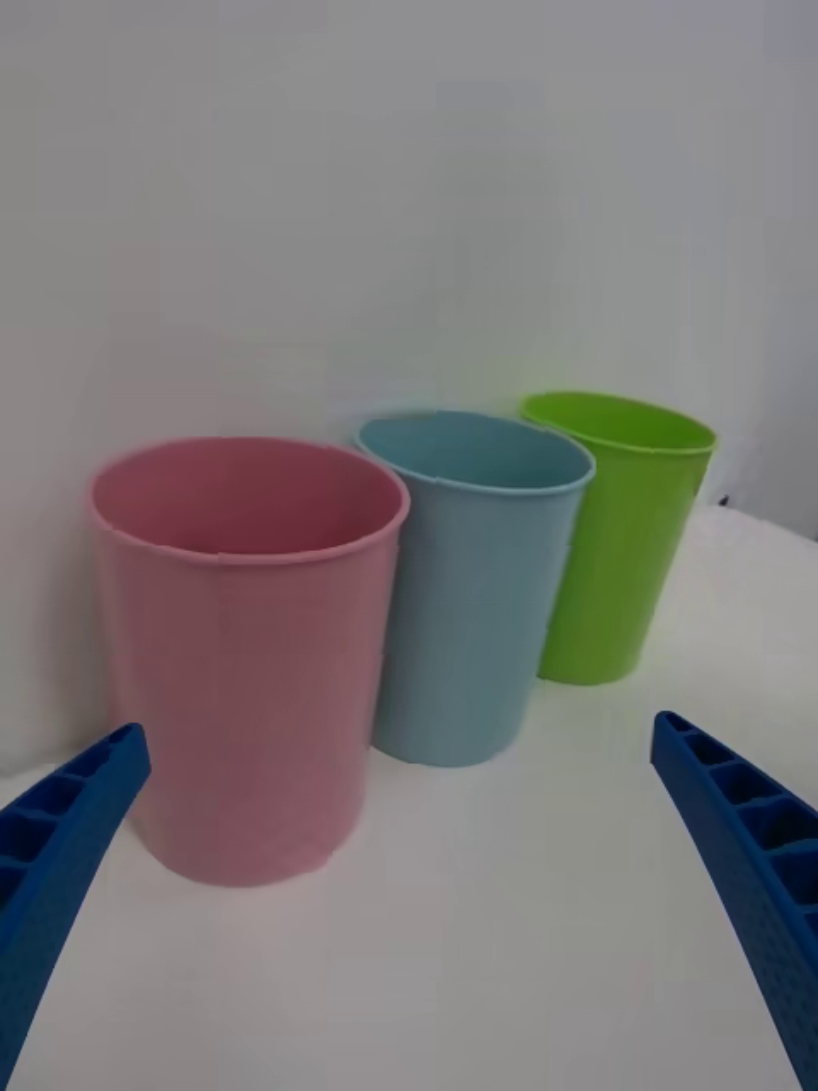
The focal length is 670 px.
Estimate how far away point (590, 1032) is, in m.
0.335
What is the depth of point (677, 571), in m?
0.806
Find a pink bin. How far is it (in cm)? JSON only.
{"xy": [239, 665], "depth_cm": 31.4}
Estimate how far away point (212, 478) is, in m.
0.416
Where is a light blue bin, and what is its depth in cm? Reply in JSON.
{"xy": [469, 597], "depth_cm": 42.0}
